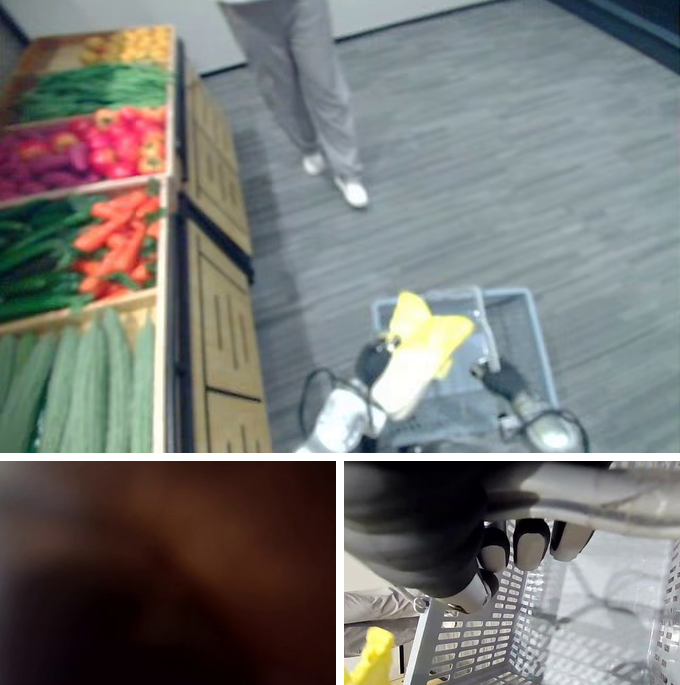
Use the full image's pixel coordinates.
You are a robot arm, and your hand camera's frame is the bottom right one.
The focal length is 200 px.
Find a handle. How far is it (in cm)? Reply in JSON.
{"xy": [632, 495], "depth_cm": 5.1}
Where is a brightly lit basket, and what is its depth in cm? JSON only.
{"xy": [485, 678], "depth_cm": 29.8}
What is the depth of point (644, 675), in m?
0.251
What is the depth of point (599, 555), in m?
0.293
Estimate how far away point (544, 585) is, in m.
0.337
